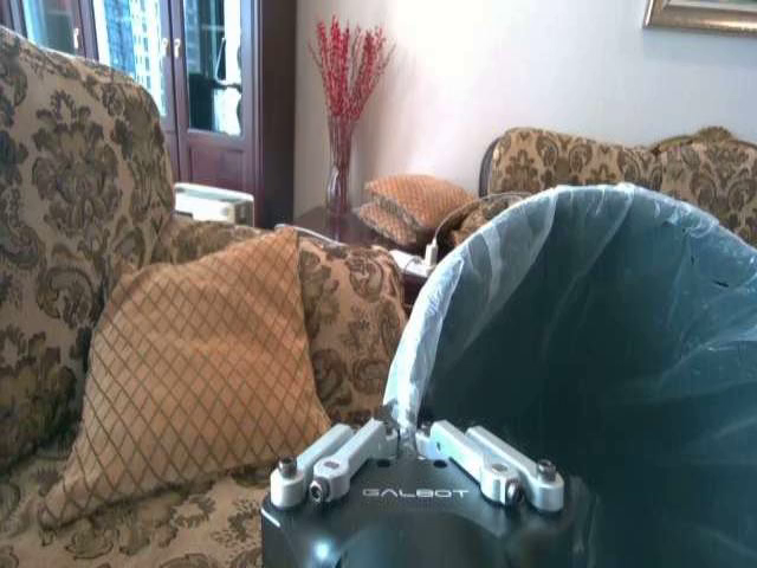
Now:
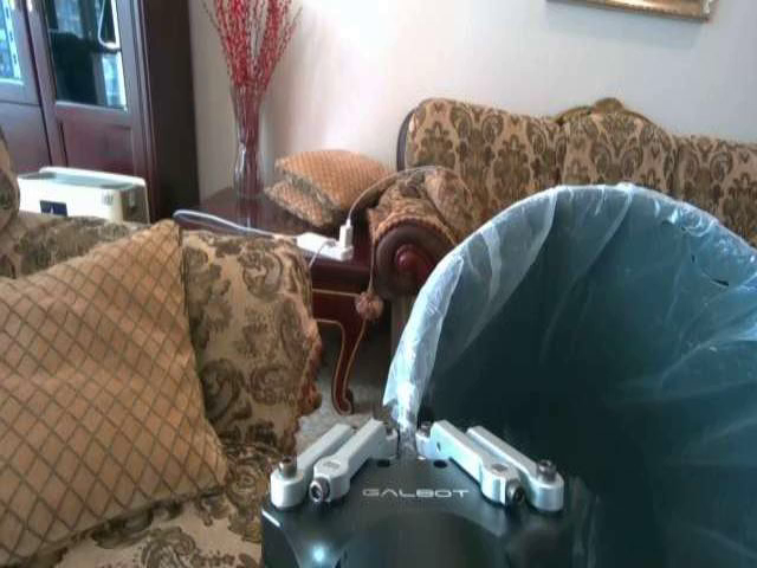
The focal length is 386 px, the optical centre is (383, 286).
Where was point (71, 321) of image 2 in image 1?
[219, 301]
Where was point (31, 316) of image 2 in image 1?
[191, 294]
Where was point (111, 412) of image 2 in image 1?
[249, 377]
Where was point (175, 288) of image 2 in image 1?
[295, 282]
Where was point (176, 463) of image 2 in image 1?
[297, 428]
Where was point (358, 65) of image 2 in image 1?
[445, 96]
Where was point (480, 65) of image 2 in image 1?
[569, 95]
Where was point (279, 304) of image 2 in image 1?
[380, 305]
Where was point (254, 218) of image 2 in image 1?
[342, 235]
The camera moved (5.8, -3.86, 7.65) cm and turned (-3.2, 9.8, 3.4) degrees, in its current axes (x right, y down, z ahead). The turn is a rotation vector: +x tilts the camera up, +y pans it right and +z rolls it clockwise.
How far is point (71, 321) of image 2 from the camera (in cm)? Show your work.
In image 1: (219, 301)
Lens distortion: small, but non-square pixels can throw off triangulation
Estimated depth ≈ 63.8 cm
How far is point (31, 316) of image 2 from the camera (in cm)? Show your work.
In image 1: (191, 294)
Lens distortion: small
With the camera's turn undone = (191, 294) rotated by (3.2, -9.8, -3.4) degrees = (100, 287)
Disparity in x = 100 - 31 = 69 px
Pixels from centre = 100 - 383 = -283 px
Depth = (focal length · move right - pixels from centre · move ahead) / disparity = (386 · 5.8 - (-283) · 7.65) / 69 = (2238.8 - (-2164.95)) / 69 = 4403.75 / 69 = 63.8 cm
